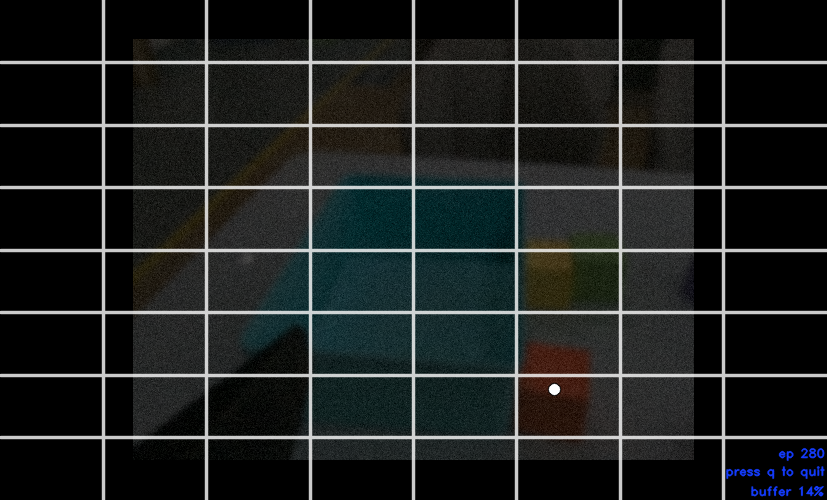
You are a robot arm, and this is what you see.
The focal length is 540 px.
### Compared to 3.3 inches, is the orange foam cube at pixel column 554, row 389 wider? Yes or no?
No

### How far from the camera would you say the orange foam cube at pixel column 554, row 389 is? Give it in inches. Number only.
17.8

